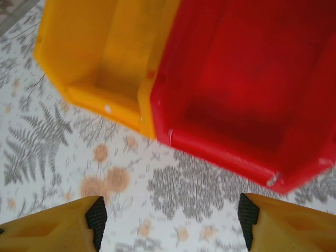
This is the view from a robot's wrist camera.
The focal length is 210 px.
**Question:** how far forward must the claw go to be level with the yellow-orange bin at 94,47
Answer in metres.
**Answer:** 0.176 m

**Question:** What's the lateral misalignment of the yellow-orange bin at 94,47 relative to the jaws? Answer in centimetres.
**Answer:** 8.4 cm to the left

